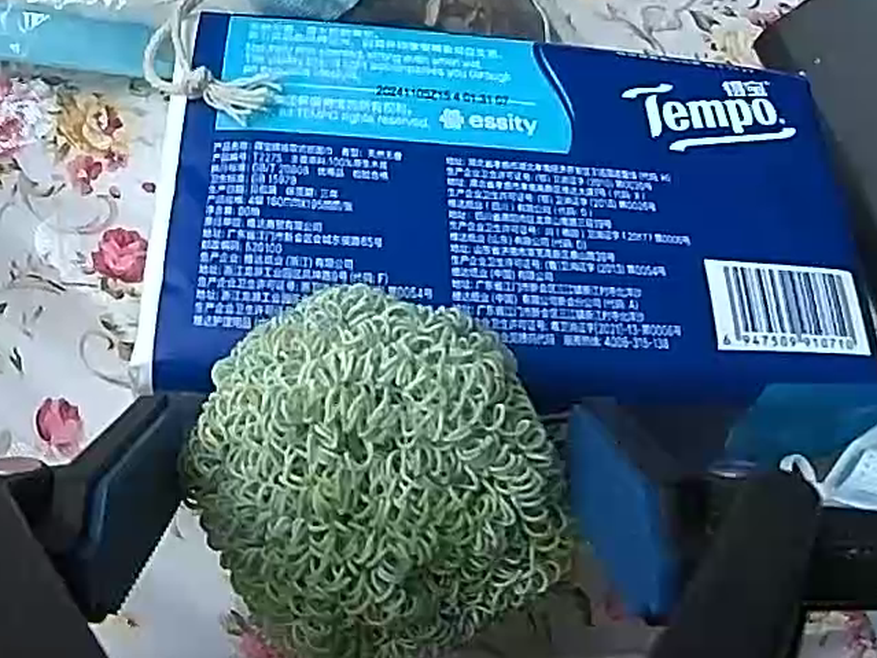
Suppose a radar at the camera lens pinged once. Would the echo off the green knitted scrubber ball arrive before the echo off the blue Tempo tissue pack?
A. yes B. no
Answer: A
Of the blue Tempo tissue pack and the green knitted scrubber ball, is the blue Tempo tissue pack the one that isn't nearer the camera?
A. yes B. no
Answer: A
